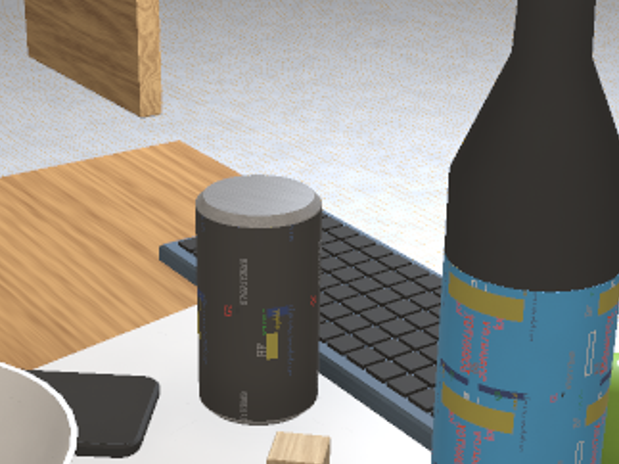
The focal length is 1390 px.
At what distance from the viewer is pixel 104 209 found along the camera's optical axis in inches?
40.43

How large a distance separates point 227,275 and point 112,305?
189mm

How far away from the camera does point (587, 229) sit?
1.802 feet

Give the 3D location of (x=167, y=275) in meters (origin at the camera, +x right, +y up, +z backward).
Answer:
(-0.094, -0.029, -0.924)

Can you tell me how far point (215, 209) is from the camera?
0.707 metres

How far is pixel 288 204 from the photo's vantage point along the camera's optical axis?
0.714 meters

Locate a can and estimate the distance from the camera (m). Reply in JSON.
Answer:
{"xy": [257, 298], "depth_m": 0.713}

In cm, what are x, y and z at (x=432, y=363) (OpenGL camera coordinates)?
(6.9, -7.4, -78.0)

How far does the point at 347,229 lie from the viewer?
95.5 centimetres

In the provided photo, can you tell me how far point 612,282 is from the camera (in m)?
0.570

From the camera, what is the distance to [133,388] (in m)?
0.766

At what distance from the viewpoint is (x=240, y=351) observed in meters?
0.726
